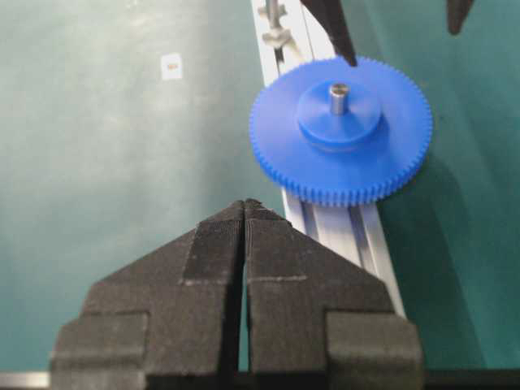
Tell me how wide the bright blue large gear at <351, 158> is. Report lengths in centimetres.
Looks like 11.8 cm.
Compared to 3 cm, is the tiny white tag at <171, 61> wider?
no
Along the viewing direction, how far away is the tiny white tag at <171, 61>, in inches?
About 19.1 in.
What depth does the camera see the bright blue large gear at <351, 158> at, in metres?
Depth: 0.335 m.
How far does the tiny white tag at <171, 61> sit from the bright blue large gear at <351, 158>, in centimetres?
I get 22.8 cm.
